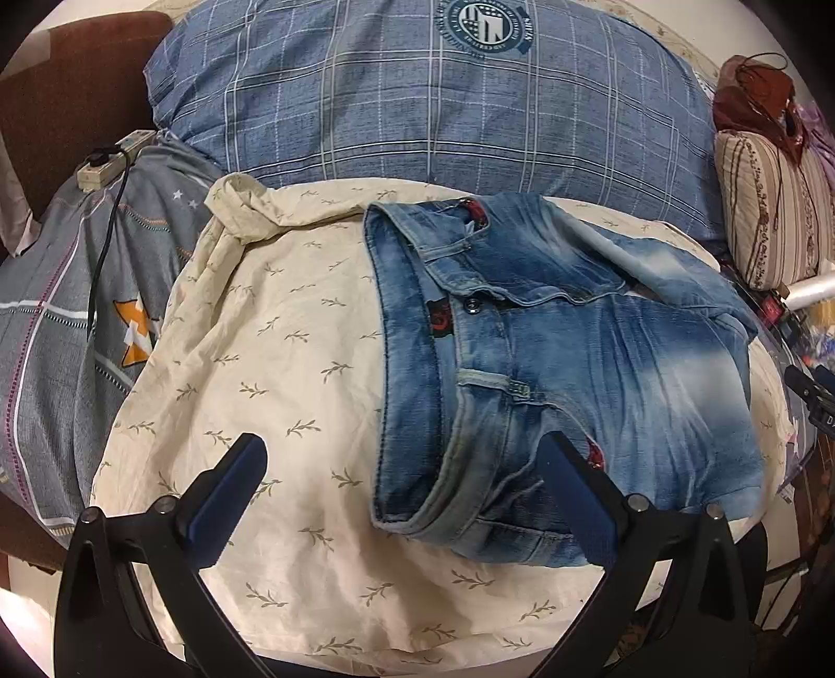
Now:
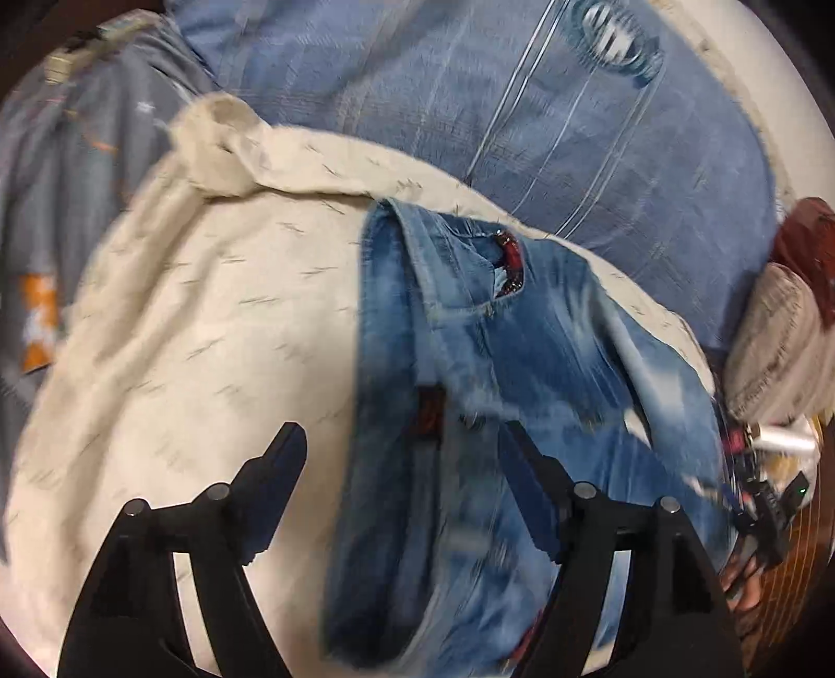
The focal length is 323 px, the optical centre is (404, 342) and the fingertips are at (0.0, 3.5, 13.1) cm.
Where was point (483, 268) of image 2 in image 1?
[454, 222]
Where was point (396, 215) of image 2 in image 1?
[381, 209]
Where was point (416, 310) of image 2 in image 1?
[415, 262]
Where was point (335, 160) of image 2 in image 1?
[329, 195]
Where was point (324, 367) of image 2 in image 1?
[357, 310]
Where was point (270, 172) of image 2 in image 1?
[285, 217]
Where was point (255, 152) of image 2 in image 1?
[270, 207]
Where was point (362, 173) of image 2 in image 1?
[350, 196]
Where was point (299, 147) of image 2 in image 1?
[301, 196]
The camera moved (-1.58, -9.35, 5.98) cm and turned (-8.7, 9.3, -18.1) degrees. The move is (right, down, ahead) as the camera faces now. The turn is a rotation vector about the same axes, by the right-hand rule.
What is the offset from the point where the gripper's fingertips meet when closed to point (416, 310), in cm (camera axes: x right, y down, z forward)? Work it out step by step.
Match in image 1: (415, 262)
Lens distortion: small
With the camera's turn undone = (415, 262) rotated by (8.7, -9.3, 18.1) degrees = (396, 208)
Parallax in y = 208 - 310 = -102 px
Pixels from centre = 208 - 342 = -134 px
Depth = (focal length · move down - pixels from centre · move ahead) / parallax = (323 · (-9.35) - (-134) · 5.98) / (-102) = (-3020.05 - (-801.32)) / (-102) = -2218.73 / (-102) = 21.8 cm
Right of the camera = (x - centre x) · depth / focal length = (416 - 404) · 21.8 / 323 = 0.8 cm
Down from the camera = (y - centre y) · depth / focal length = (310 - 342) · 21.8 / 323 = -2.2 cm
From the fingertips = (right, down, depth) - fingertips = (0.8, -2.2, 21.8) - (0.0, 3.5, 13.1) = (0.8, -5.7, 8.7) cm
Between the fingers? no
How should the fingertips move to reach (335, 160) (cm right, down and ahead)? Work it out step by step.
Match in image 1: (329, 195)
Lens distortion: noticeable, but triangulation still works here
With the camera's turn undone = (329, 195) rotated by (8.7, -9.3, 18.1) degrees = (328, 96)
Parallax in y = 96 - 160 = -64 px
Pixels from centre = 96 - 342 = -246 px
Depth = (focal length · move down - pixels from centre · move ahead) / parallax = (323 · (-9.35) - (-246) · 5.98) / (-64) = (-3020.05 - (-1471.08)) / (-64) = -1548.97 / (-64) = 24.2 cm
Right of the camera ≈ -6.0 cm
Down from the camera ≈ -15.7 cm
From the fingertips = (right, down, depth) - fingertips = (-6.0, -15.7, 24.2) - (0.0, 3.5, 13.1) = (-6.0, -19.2, 11.1) cm
Between the fingers? no
